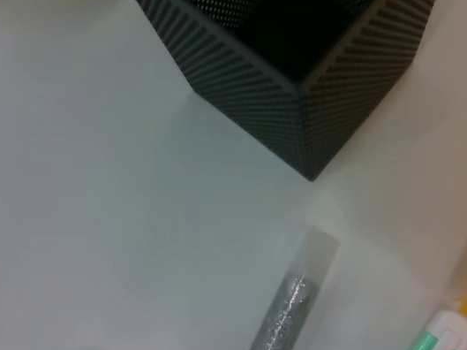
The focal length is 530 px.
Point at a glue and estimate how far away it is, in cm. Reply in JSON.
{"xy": [282, 329], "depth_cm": 20.6}
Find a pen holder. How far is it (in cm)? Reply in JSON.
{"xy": [301, 65], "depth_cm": 23.8}
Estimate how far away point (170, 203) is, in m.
0.233
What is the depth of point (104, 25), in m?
0.258
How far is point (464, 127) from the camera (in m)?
0.227
